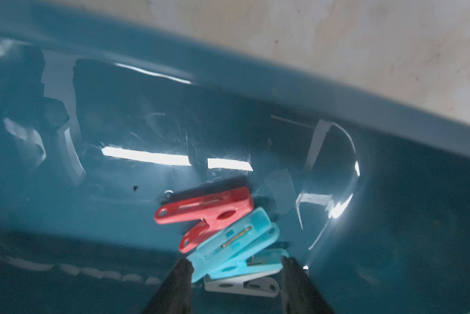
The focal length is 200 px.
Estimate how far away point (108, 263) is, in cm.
14.5
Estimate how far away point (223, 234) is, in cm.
12.4
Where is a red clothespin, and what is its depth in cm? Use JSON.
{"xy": [222, 207], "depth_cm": 11.5}
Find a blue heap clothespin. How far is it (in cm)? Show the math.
Location: (227, 250)
Edges: (220, 230), (239, 263)
Apparent span = sqrt((239 - 220)**2 + (263 - 230)**2) = 38 px
Physical span ~ 2.5 cm
Distance from the camera = focal length * physical span / apparent span = 200 * 2.5 / 38 = 13.2 cm
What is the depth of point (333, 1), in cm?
8.6
